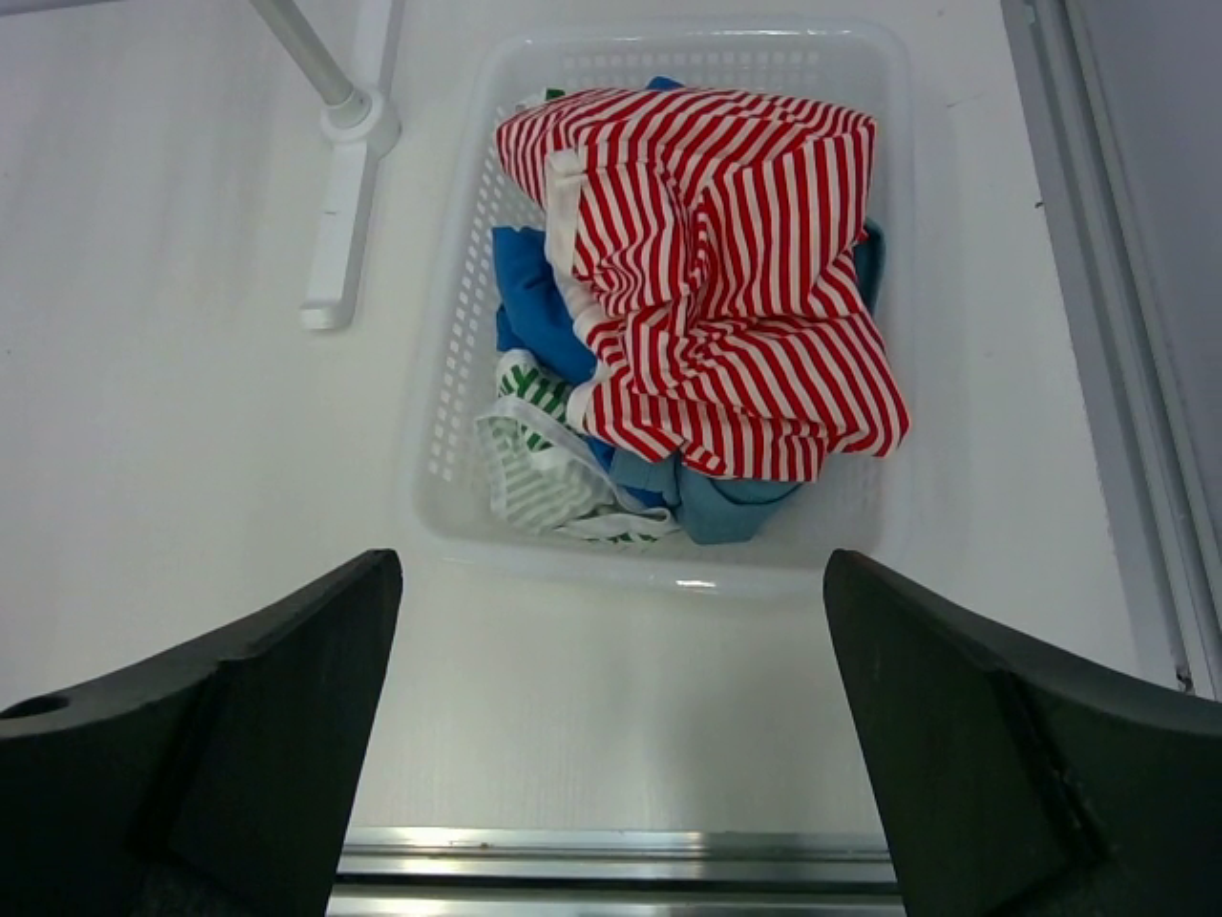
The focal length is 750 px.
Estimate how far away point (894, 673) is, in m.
0.112
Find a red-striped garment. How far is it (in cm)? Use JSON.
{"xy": [707, 209], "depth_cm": 34.5}
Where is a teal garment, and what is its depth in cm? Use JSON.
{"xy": [718, 511], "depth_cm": 40.2}
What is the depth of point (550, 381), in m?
0.438
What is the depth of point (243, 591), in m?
0.502
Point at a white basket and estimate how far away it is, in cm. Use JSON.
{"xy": [837, 62], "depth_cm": 44.5}
